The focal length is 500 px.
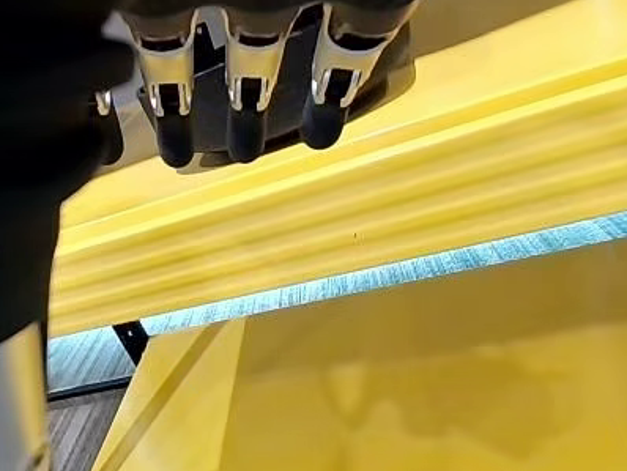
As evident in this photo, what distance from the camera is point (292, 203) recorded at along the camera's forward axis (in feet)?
0.62

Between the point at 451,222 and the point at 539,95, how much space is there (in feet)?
0.16

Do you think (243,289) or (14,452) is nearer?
(14,452)

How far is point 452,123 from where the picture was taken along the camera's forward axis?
0.585 ft

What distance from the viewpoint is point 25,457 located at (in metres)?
0.07

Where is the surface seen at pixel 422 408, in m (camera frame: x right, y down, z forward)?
(0.086, 0.141, 0.421)

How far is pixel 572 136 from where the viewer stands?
0.17m

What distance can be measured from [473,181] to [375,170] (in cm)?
3.2

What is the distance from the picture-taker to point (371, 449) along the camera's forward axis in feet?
1.32

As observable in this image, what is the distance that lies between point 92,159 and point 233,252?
0.476 feet

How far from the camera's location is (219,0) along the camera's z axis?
76 mm

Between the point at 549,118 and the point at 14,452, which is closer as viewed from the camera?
the point at 14,452

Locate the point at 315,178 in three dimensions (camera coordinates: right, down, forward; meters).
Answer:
(0.000, -0.021, 0.185)

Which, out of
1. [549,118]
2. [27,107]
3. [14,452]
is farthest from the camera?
[549,118]

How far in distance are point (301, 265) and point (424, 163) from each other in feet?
0.20

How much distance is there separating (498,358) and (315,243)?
307 millimetres

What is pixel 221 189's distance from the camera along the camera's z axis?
0.20 m

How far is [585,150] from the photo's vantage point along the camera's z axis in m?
0.17

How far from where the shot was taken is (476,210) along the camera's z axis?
0.19 m

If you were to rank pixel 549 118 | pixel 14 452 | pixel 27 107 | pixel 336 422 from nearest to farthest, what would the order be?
1. pixel 27 107
2. pixel 14 452
3. pixel 549 118
4. pixel 336 422

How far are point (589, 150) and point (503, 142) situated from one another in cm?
2.5

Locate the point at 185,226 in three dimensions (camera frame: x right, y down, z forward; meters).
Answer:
(-0.053, -0.004, 0.199)

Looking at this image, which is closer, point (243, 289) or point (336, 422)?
point (243, 289)
